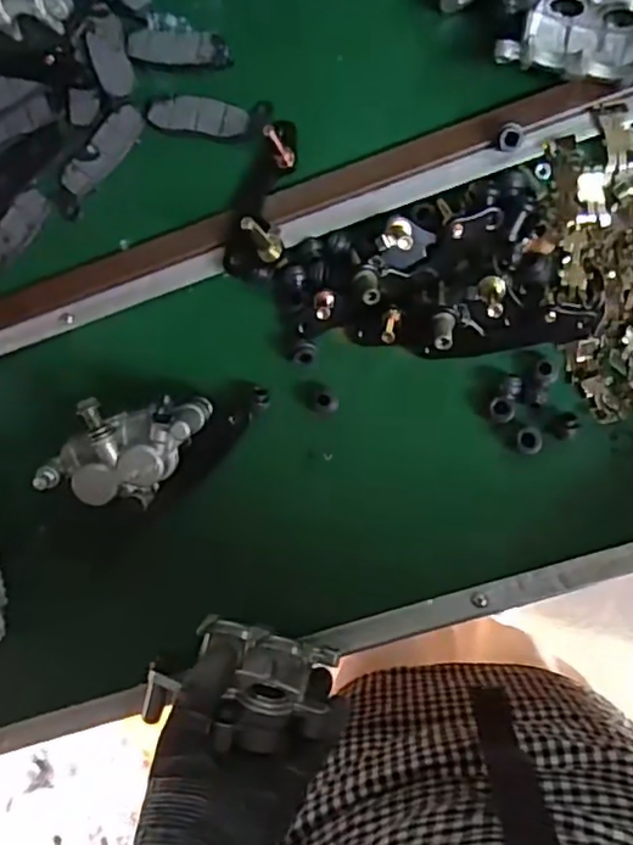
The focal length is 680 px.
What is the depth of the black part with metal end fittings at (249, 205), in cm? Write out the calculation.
Edges: (273, 121), (247, 279)
Actual size ≈ 10.6 cm
Apparent size = √((273 - 247)² + (279 - 121)²) = 160 px
Depth = focal length × actual size / apparent size = 680 × 10.6 / 160 = 45.0 cm
